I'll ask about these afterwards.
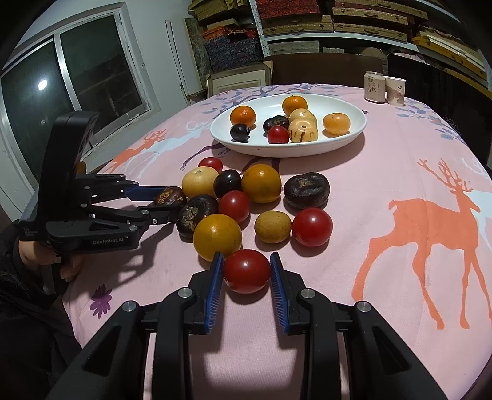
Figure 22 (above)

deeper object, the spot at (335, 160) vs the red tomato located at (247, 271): The spot at (335, 160).
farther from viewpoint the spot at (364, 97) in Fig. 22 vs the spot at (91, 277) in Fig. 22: The spot at (364, 97) in Fig. 22.
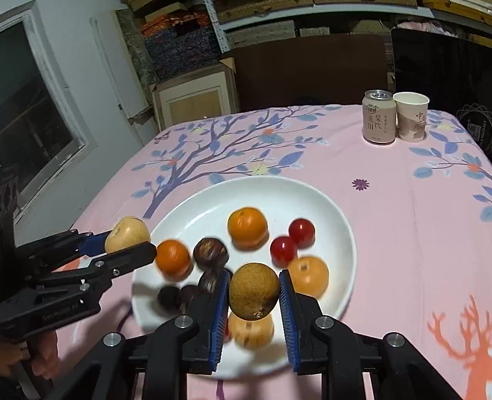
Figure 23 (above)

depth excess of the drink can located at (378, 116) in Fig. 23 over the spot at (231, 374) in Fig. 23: 20 cm.
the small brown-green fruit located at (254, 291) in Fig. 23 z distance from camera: 11 cm.
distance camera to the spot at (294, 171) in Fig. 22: 22 cm.
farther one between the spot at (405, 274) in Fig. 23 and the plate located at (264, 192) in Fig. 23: The plate located at (264, 192) in Fig. 23.
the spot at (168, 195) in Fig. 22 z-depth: 20 cm.
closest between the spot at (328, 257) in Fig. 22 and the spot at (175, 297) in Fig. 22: The spot at (175, 297) in Fig. 22.
